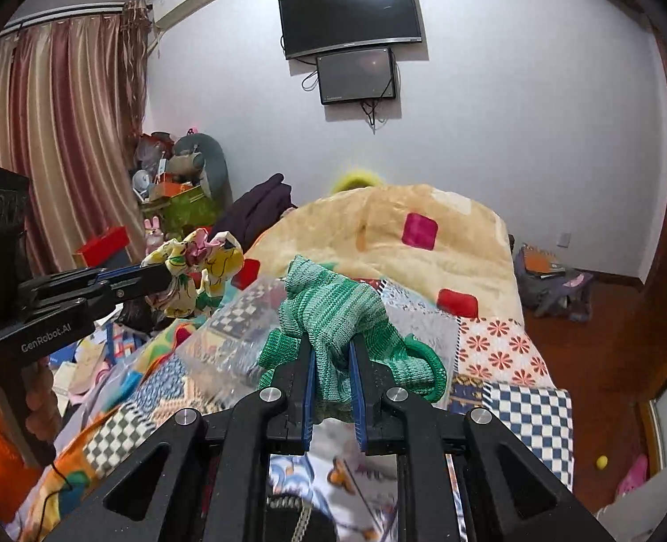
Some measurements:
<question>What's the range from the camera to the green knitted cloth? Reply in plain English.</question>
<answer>The estimated depth of the green knitted cloth from the camera is 4.7 inches.</answer>
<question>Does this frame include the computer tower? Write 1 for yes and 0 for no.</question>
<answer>0</answer>
